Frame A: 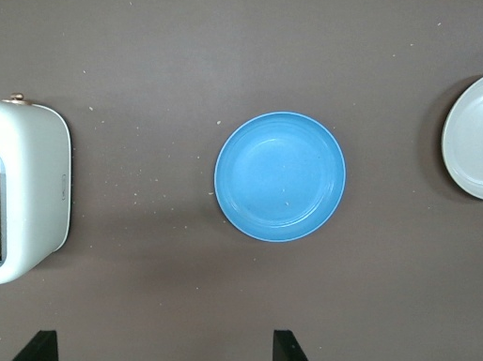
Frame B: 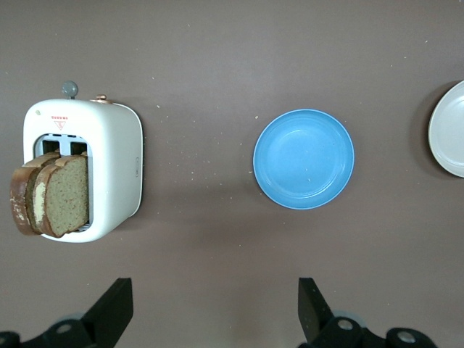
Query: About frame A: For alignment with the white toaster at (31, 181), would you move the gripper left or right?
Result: left
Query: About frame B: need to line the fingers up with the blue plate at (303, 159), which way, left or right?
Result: right
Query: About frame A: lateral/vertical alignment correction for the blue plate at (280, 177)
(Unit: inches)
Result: right: 5.9, up: 2.4
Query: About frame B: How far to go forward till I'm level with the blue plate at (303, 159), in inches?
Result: 16.2
